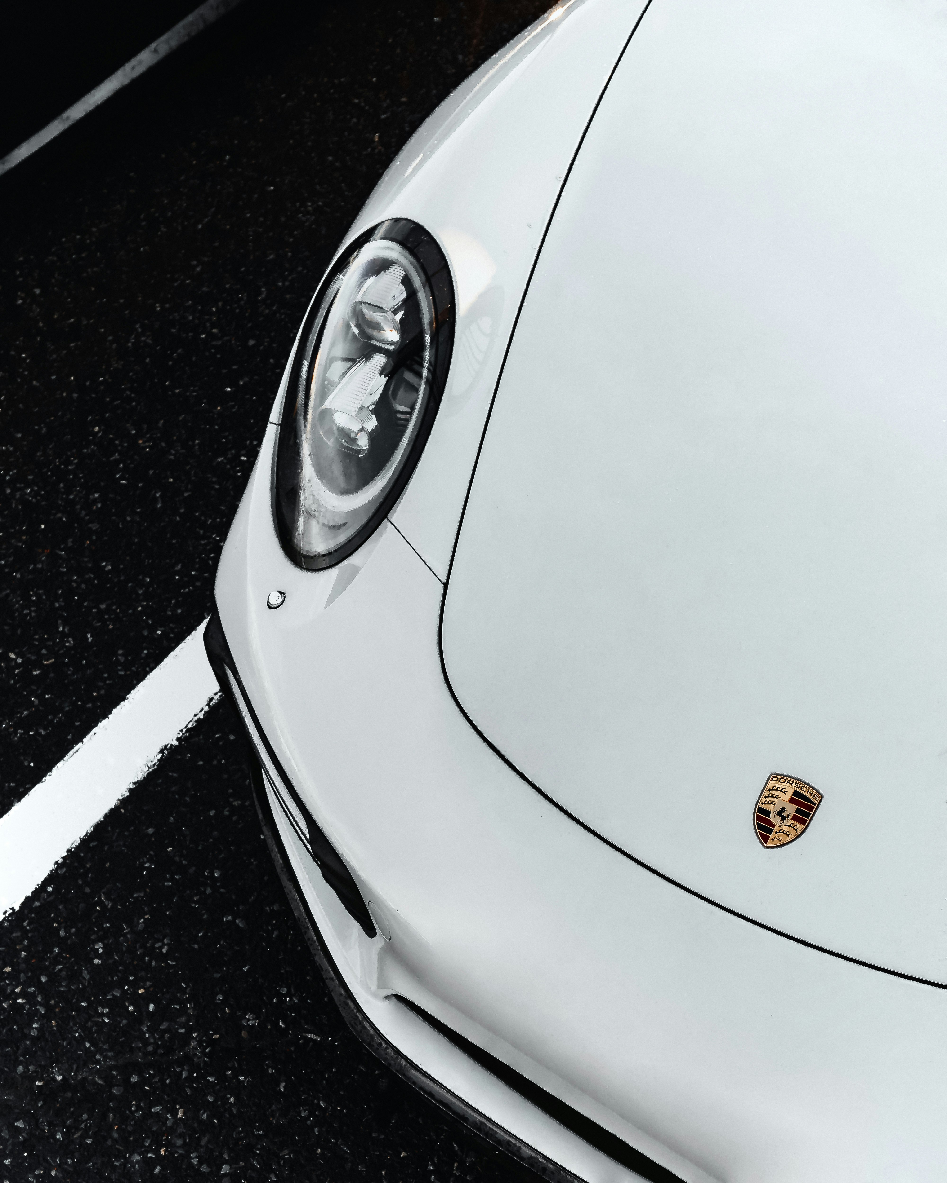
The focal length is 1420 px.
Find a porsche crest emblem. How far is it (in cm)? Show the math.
Position in the image: (784, 809)
Endpoints: (764, 845), (801, 781)
Apparent size = √((801 − 764)² + (845 − 781)²) = 74 px
Real size ≈ 5.7 cm
Depth = focal length × real size ÷ apparent size = 1420 × 5.7 ÷ 74 = 109.4 cm
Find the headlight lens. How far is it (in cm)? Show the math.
Position in the image: (361, 392)
Endpoints: (309, 567), (413, 224)
Apparent size = √((413 − 309)² + (567 − 224)²) = 358 px
Real size ≈ 31.8 cm
Depth = focal length × real size ÷ apparent size = 1420 × 31.8 ÷ 358 = 126.1 cm
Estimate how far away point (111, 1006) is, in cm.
152.2
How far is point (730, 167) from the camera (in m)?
1.225
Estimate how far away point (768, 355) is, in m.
1.177
